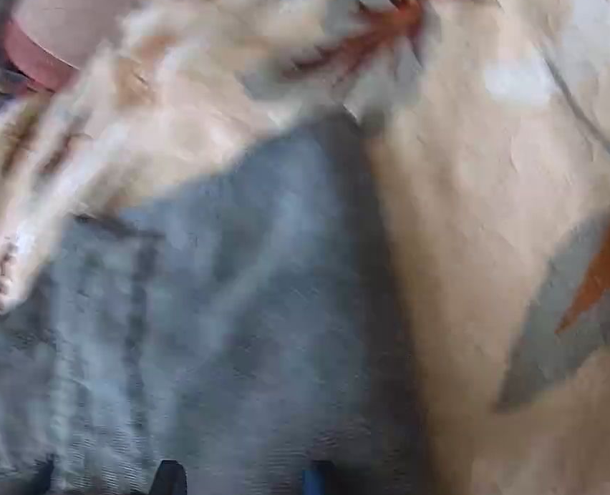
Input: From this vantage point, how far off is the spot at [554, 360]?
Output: 11.0 cm.
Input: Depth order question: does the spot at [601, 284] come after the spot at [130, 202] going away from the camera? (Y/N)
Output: N
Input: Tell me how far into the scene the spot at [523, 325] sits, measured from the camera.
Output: Somewhere near 12.0 cm.
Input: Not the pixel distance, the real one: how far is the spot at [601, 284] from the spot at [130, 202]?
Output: About 28.0 cm apart.
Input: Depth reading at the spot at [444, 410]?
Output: The camera is 12.2 cm from the spot at [444, 410].
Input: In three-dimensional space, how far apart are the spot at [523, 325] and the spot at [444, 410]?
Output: Around 3.5 cm, point to point.
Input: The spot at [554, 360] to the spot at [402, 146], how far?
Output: About 10.2 cm.
